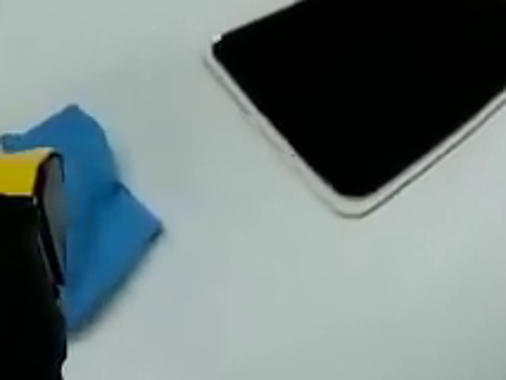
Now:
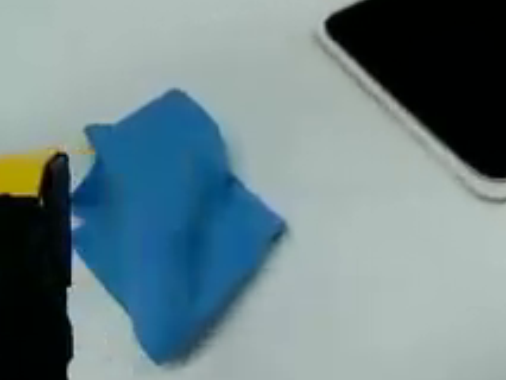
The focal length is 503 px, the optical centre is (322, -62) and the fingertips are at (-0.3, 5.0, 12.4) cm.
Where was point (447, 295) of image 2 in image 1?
[301, 297]
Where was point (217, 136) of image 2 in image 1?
[106, 147]
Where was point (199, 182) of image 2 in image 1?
[89, 188]
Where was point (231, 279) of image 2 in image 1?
[114, 272]
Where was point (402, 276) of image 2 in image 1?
[262, 278]
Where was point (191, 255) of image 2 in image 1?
[79, 253]
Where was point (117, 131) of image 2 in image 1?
[25, 141]
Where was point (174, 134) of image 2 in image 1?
[70, 144]
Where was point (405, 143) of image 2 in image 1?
[273, 161]
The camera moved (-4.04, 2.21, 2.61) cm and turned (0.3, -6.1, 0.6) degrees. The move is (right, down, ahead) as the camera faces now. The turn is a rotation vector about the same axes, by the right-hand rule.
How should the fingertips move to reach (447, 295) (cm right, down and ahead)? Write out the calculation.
Match in image 1: (301, 297)
Lens distortion: too large to triangulate
Depth ≈ 17.0 cm
Right of the camera ≈ 5.3 cm
Down from the camera ≈ 15.3 cm
From the fingertips = (right, down, depth) − fingertips = (5.3, 15.3, 17.0) − (-0.3, 5.0, 12.4) = (5.6, 10.3, 4.6) cm
Between the fingers? no
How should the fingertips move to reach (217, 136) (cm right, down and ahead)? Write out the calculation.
Match in image 1: (106, 147)
Lens distortion: too large to triangulate
Depth ≈ 22.9 cm
Right of the camera ≈ -5.2 cm
Down from the camera ≈ 9.7 cm
From the fingertips = (right, down, depth) − fingertips = (-5.2, 9.7, 22.9) − (-0.3, 5.0, 12.4) = (-4.9, 4.7, 10.5) cm
Between the fingers? no
